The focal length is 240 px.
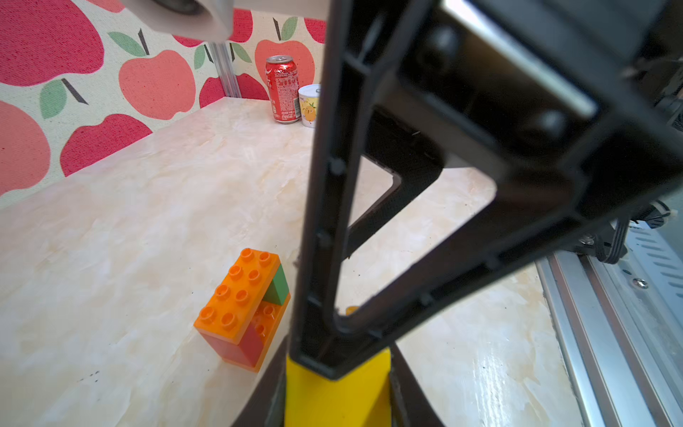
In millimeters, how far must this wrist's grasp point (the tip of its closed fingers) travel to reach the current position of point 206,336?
116

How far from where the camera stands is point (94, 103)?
47.1cm

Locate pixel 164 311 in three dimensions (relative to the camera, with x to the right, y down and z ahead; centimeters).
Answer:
(-16.4, 9.2, 22.8)

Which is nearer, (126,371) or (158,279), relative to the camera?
(126,371)

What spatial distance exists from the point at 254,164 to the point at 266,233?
170mm

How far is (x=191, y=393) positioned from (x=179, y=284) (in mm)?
103

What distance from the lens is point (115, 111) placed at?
1.660ft

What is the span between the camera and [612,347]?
18.9cm

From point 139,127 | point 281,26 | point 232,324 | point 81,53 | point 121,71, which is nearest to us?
point 232,324

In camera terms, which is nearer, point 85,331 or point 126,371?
point 126,371

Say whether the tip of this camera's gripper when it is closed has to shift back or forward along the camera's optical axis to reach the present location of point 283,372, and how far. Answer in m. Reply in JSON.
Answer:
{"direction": "back", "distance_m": 0.021}

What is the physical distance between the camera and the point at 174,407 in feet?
0.568

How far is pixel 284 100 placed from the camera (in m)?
0.503

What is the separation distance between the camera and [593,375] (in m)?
0.177

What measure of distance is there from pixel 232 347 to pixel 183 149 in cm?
43.6

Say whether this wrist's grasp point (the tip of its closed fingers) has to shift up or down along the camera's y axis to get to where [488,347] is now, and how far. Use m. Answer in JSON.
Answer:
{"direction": "down", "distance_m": 0.054}

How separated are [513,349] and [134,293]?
352 mm

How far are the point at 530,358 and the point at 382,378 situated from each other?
184 millimetres

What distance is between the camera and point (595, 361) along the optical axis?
183 mm

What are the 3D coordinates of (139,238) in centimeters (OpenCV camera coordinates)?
(-24.8, 3.5, 30.0)

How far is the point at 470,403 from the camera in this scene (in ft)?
0.547

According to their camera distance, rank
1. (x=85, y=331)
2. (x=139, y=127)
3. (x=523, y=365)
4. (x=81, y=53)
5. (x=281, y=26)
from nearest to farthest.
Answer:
(x=523, y=365) < (x=85, y=331) < (x=81, y=53) < (x=139, y=127) < (x=281, y=26)

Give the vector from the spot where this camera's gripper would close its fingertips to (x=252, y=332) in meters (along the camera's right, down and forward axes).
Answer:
(-0.061, 0.033, 0.076)

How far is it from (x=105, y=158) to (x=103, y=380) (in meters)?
0.441

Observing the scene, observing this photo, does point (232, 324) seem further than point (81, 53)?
No

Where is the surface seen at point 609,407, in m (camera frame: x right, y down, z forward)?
(0.186, 0.127, 0.163)

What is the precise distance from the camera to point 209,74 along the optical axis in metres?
0.702
